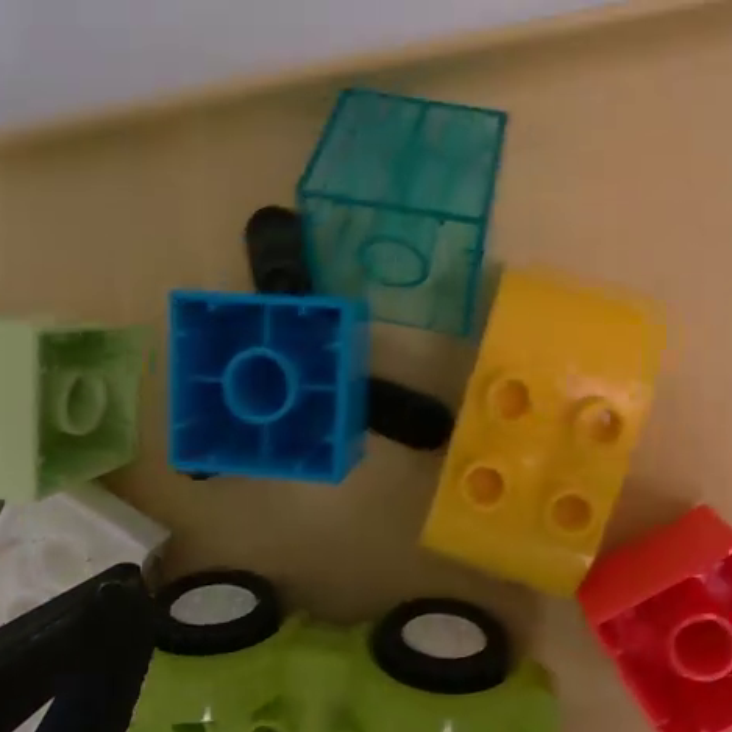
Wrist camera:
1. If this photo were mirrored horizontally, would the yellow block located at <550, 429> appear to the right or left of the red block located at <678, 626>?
right
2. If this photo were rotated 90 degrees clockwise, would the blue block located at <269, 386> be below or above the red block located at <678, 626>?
above
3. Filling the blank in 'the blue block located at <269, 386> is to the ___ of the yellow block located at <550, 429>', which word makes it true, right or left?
left
